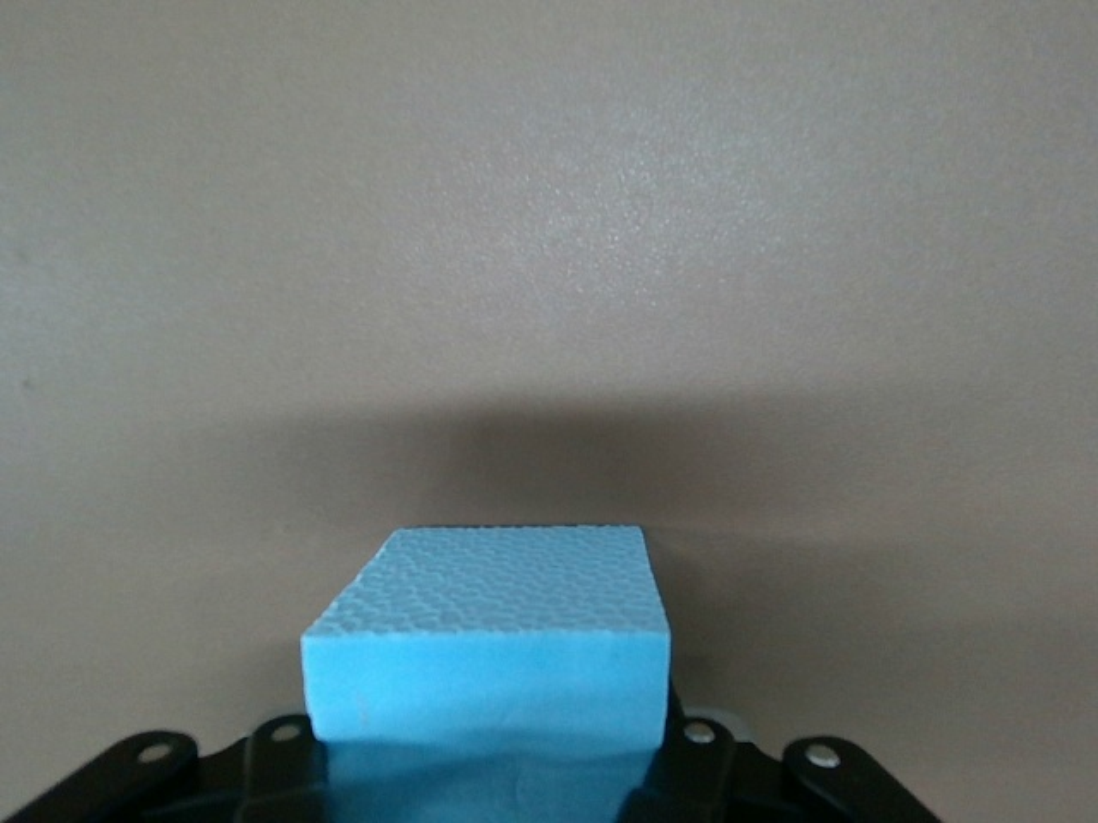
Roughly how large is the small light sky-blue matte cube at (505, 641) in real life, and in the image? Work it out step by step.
Physical size: about 5.6 cm
Endpoints: (302, 641), (669, 641)
Size in pixels = 669 - 302 = 367 px
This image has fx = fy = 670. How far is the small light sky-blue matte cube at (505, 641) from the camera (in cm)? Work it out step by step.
Depth = focal length * physical size / size in pixels = 670 * 5.6 / 367 = 10.2 cm
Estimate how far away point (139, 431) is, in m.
0.15
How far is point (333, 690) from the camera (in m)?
0.10
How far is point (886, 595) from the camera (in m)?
0.14
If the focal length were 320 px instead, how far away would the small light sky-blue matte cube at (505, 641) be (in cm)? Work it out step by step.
Depth = focal length * physical size / size in pixels = 320 * 5.6 / 367 = 4.9 cm
